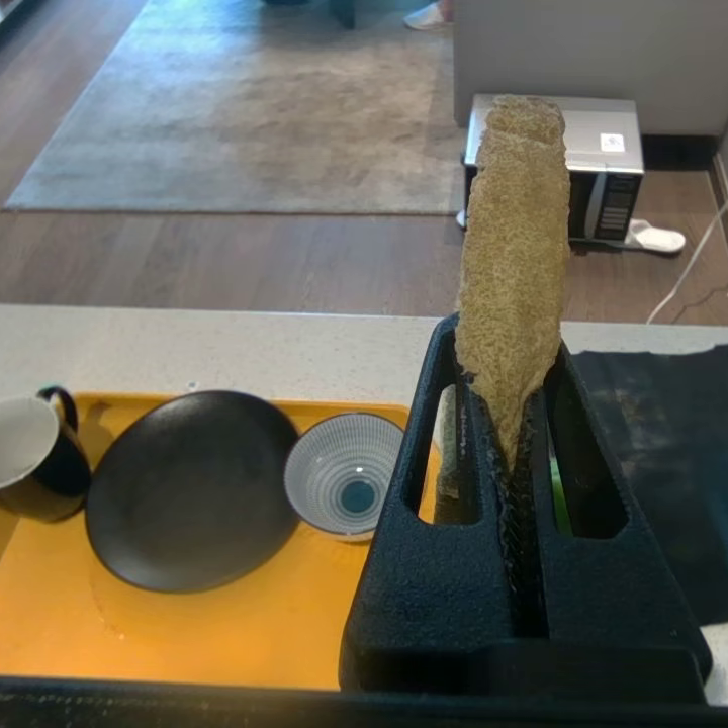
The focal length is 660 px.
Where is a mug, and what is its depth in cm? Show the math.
Position in the image: (16, 458)
Edge pixels: (4, 401), (30, 516)
Size in pixels = sqrt((30 - 4)^2 + (516 - 401)^2) = 118 px
Physical size: about 10.1 cm
Depth = focal length * physical size / size in pixels = 660 * 10.1 / 118 = 56.5 cm
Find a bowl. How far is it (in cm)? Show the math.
Position in the image: (340, 466)
Edge pixels: (319, 529), (358, 412)
Size in pixels = sqrt((358 - 319)^2 + (529 - 412)^2) = 123 px
Physical size: about 10.7 cm
Depth = focal length * physical size / size in pixels = 660 * 10.7 / 123 = 57.4 cm
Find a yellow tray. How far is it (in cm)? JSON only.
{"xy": [25, 610], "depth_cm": 54.8}
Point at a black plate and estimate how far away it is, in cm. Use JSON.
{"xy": [191, 519], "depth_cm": 58.1}
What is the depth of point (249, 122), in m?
2.343
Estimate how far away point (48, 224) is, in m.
2.060
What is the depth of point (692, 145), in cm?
224.0
